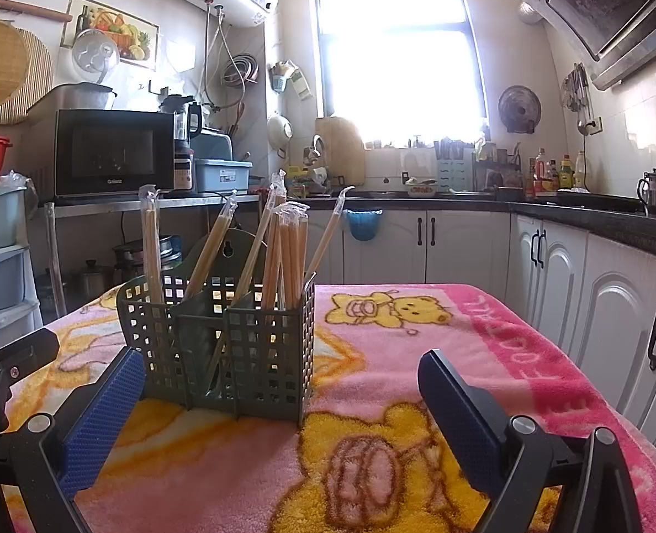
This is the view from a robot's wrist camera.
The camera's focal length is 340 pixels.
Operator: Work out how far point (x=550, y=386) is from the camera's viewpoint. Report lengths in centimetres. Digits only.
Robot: 27.6
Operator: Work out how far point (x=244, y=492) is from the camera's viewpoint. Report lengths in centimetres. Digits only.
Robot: 18.8
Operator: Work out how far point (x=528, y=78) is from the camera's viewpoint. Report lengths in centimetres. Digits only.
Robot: 164.0
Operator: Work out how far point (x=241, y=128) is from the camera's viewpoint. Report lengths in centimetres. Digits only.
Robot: 195.4
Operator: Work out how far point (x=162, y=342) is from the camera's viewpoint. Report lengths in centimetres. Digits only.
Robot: 27.1
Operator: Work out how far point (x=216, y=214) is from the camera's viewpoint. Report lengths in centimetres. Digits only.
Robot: 182.8
